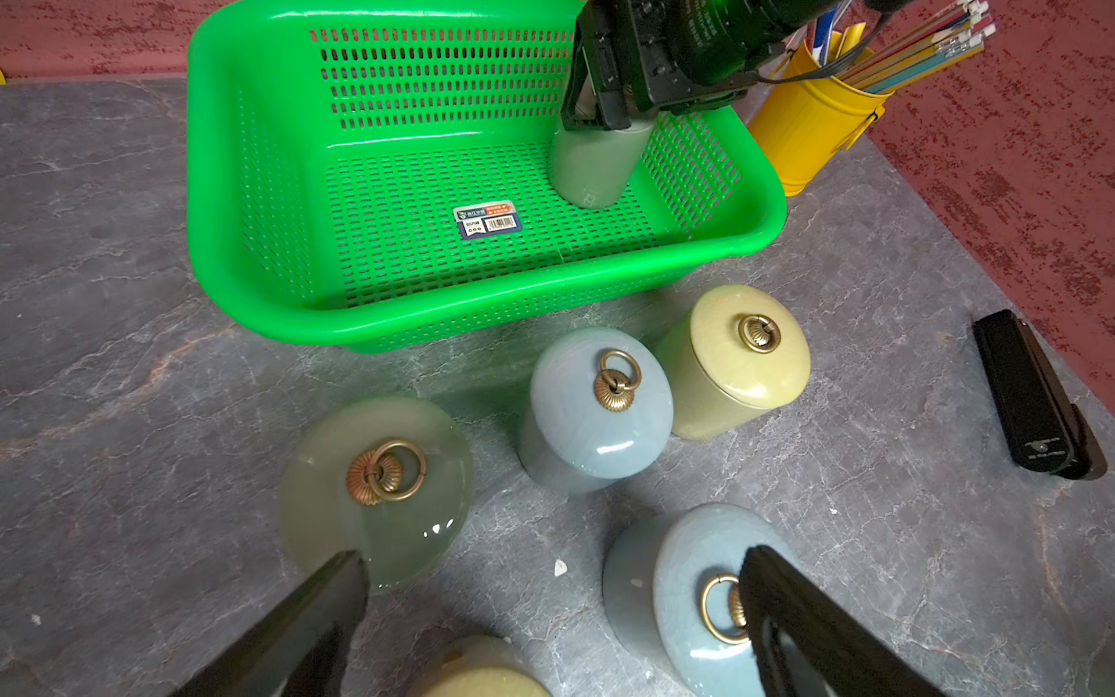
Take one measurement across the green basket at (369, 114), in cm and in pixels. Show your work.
Physical size ≈ 37.5 cm
Edge pixels: (189, 176), (776, 176)
Size in pixels = 776 − 189 = 587 px
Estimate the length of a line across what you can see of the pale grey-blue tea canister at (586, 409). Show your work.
Physical size ≈ 7.6 cm
Edge pixels: (529, 396), (669, 430)
Size in pixels = √((669 − 529)² + (430 − 396)²) = 144 px
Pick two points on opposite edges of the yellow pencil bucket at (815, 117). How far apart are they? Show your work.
Physical size ≈ 8.8 cm
Edge pixels: (785, 83), (844, 149)
Size in pixels = √((844 − 785)² + (149 − 83)²) = 89 px
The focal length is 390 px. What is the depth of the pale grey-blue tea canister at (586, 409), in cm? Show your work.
Distance = focal length × physical size / size in pixels = 390 × 7.6 / 144 = 20.6 cm
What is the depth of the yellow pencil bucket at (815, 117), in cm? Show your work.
Distance = focal length × physical size / size in pixels = 390 × 8.8 / 89 = 38.6 cm
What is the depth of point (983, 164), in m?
0.499
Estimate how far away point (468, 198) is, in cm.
35.4
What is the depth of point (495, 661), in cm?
16.4
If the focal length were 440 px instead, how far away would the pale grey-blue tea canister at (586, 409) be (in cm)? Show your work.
Distance = focal length × physical size / size in pixels = 440 × 7.6 / 144 = 23.2 cm
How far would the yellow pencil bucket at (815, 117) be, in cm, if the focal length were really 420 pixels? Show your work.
Distance = focal length × physical size / size in pixels = 420 × 8.8 / 89 = 41.5 cm
